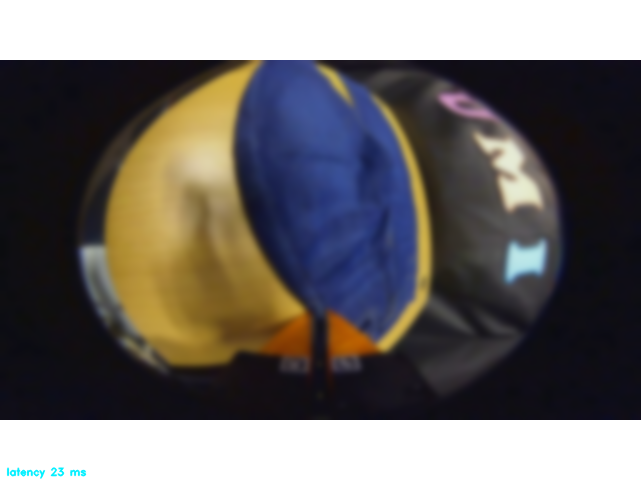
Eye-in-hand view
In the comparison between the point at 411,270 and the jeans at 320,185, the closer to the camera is the jeans at 320,185.
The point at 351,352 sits 7 cm from the camera.
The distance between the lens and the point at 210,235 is 8 cm.
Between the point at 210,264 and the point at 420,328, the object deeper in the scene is the point at 420,328.
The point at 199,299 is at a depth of 7 cm.
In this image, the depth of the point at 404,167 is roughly 33 cm.
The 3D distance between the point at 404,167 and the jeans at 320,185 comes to 33 cm.
